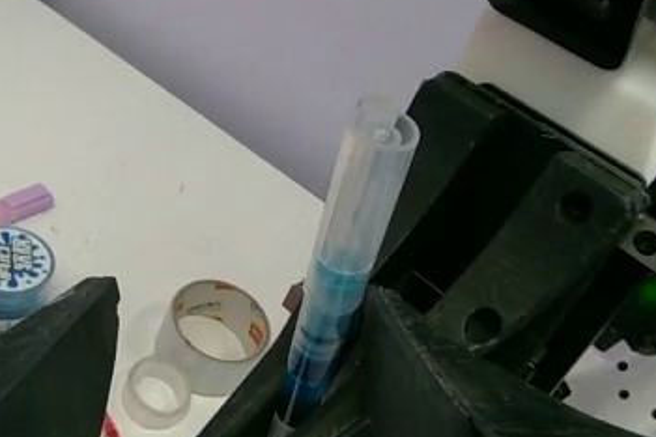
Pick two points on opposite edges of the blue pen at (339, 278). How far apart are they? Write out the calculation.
True span ≈ 1.1 cm
Edge pixels: (309, 268), (366, 287)
Span in the image = √((366 - 309)² + (287 - 268)²) = 60 px
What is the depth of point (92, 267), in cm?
62.8
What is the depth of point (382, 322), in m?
0.124
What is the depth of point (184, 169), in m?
0.770
